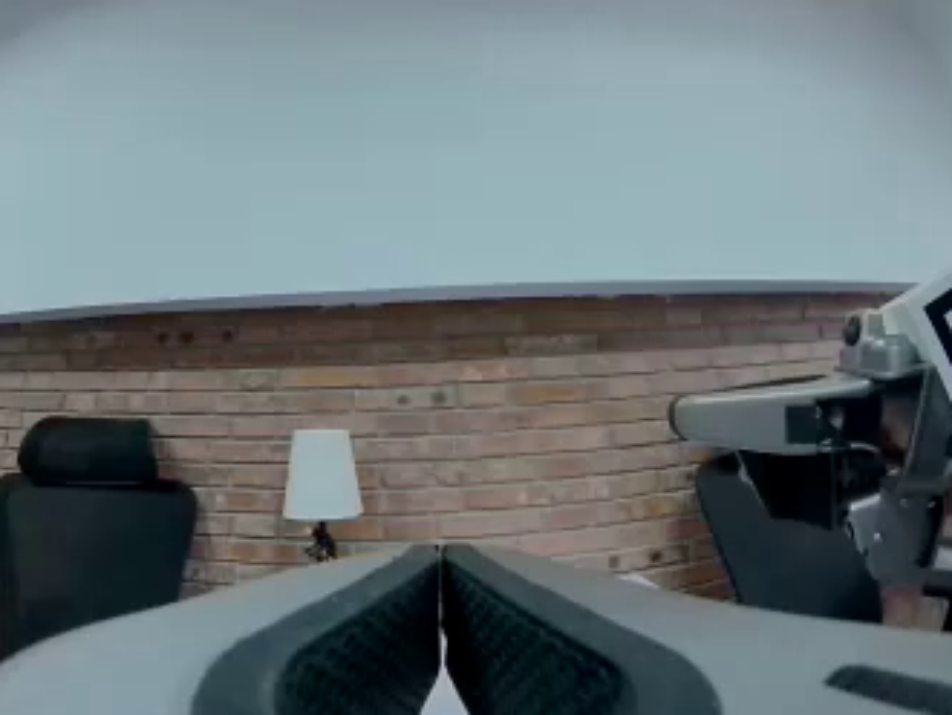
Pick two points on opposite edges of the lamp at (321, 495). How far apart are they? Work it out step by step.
Real size ≈ 14.1 cm
Edges: (287, 495), (359, 495)
Apparent size = 359 - 287 = 72 px
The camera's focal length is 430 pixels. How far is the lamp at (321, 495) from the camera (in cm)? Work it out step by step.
Distance from the camera = focal length * real size / apparent size = 430 * 14.1 / 72 = 84.2 cm
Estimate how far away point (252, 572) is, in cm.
91.3
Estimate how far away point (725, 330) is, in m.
1.06
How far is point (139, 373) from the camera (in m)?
1.04
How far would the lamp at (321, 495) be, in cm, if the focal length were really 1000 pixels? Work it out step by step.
Distance from the camera = focal length * real size / apparent size = 1000 * 14.1 / 72 = 195.8 cm
